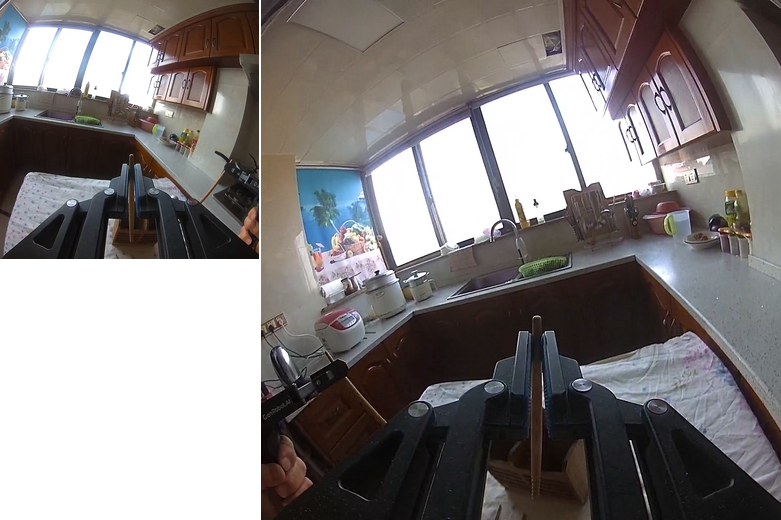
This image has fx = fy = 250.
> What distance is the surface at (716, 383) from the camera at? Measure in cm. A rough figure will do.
31
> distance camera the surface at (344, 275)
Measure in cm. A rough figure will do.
168
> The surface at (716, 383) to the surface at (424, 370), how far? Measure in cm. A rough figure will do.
157
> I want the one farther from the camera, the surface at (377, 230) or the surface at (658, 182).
surface at (377, 230)
